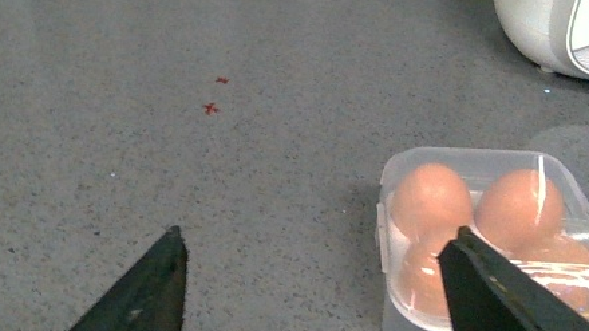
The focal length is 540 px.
Tell me the up/down offset of the box near x=585, y=276 relative to the end effector's line of sight in the wrist image. Jog 9.2 cm down.
Would a 30 cm advance of the TCP along its approach vector fall short of the brown egg near x=431, y=200? no
What's the remaining forward stroke to the box near x=585, y=276? Still 8.3 cm.
Where does the box near x=585, y=276 sit laterally compared with the fingertips? About 12.4 cm to the right.
teleop check: sideways distance from claw to the brown egg near x=431, y=200? I'd say 7.3 cm to the right.
